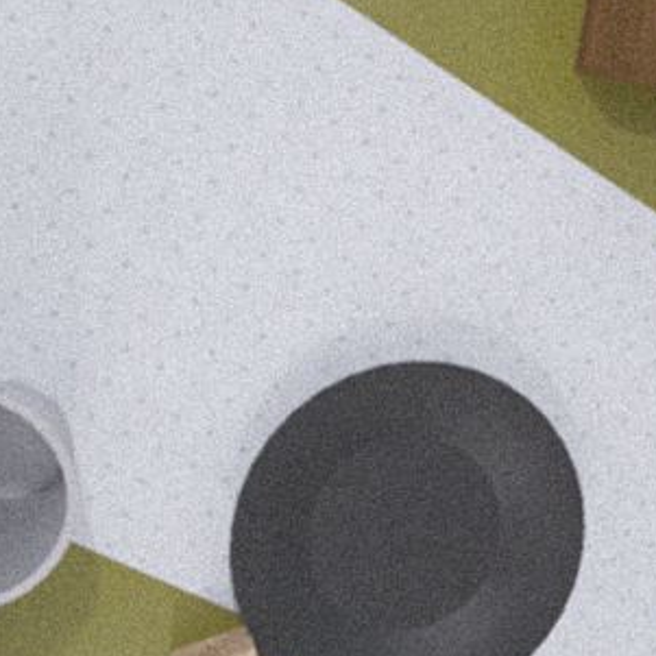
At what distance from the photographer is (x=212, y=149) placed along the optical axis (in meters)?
0.375

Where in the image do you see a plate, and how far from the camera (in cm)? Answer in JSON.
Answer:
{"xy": [406, 539], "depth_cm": 39.5}

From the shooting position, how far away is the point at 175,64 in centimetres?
37.0

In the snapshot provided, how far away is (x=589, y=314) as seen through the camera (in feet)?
1.339

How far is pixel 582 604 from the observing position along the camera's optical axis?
417 millimetres

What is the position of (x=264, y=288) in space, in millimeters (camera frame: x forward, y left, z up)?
(382, 26, 16)

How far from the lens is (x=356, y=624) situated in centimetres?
39.3

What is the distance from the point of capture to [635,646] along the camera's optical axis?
0.424 m

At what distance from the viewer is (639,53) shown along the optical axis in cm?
36.0

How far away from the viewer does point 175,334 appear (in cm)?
37.7

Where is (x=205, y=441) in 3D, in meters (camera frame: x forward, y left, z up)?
(0.381, 0.051, -0.048)
